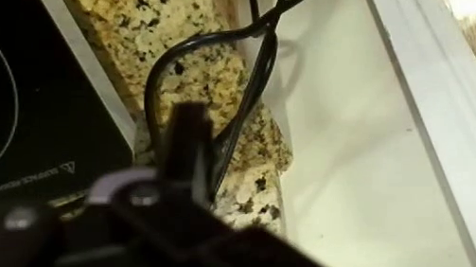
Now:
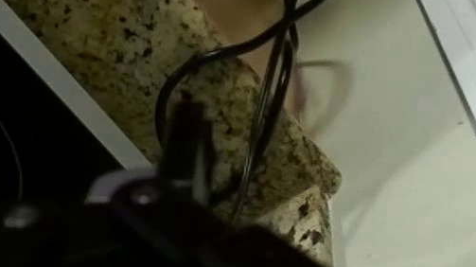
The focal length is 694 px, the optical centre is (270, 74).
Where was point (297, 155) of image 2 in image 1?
[263, 134]
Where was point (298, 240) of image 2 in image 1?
[257, 212]
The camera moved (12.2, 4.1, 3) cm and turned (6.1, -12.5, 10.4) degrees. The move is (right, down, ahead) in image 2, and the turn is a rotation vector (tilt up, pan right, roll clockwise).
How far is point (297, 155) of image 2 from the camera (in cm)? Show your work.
Match in image 1: (263, 134)
Lens distortion: small
Without the rotation = (263, 134) rotated by (-6.1, 12.5, -10.4) degrees = (435, 198)
Disparity in x = 435 − 297 = 138 px
Pixels from centre = 435 − 270 = 165 px
Depth = (focal length × move right − pixels from centre × move ahead) / disparity = (694 × 12.2 − 165 × 3) / 138 = (8466.8 − 495) / 138 = 7971.8 / 138 = 57.8 cm
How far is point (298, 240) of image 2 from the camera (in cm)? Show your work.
Match in image 1: (257, 212)
Lens distortion: small
Without the rotation = (257, 212) rotated by (-6.1, 12.5, -10.4) degrees = (445, 281)
Disparity in x = 445 − 298 = 147 px
Pixels from centre = 445 − 270 = 175 px
Depth = (focal length × move right − pixels from centre × move ahead) / disparity = (694 × 12.2 − 175 × 3) / 147 = (8466.8 − 525) / 147 = 7941.8 / 147 = 54.0 cm
